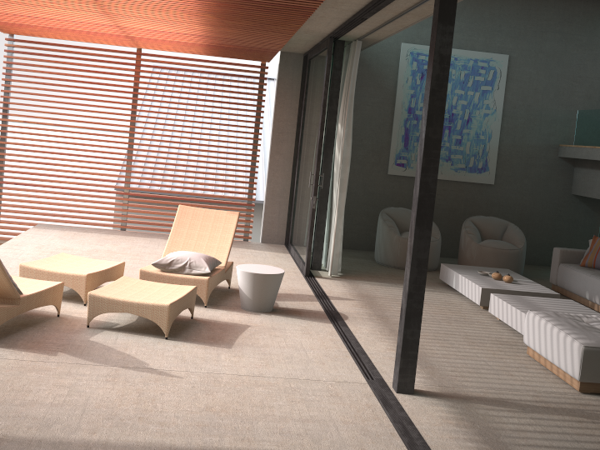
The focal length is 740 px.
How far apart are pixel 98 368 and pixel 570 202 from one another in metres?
9.04

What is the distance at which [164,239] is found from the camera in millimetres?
10808

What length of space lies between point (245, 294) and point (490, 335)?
7.73 ft

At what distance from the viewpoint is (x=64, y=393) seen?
4592 mm

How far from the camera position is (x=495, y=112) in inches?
456

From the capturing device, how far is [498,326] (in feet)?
24.8

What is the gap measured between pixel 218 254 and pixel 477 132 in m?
5.58

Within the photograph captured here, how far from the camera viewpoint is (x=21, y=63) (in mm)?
10725

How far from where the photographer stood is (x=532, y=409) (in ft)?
17.1

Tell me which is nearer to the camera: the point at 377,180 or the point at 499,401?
the point at 499,401

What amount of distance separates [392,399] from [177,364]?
1.53 m

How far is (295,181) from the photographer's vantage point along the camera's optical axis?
35.6 ft

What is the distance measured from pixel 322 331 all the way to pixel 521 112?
6.56m

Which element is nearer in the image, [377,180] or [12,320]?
[12,320]

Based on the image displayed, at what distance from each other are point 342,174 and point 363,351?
134 inches

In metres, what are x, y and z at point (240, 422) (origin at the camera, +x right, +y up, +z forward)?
(-0.35, -1.17, 4.45)

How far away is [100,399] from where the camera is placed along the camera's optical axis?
15.0ft

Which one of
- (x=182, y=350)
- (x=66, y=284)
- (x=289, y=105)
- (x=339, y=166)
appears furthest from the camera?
(x=289, y=105)

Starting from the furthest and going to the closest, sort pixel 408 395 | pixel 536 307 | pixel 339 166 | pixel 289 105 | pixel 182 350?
pixel 289 105, pixel 339 166, pixel 536 307, pixel 182 350, pixel 408 395

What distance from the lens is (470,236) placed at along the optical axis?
10.5m

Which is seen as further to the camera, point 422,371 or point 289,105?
point 289,105

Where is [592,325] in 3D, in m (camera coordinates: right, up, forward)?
(2.40, -0.82, 6.21)

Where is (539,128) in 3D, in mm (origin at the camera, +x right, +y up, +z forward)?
(3808, 1536, 11741)
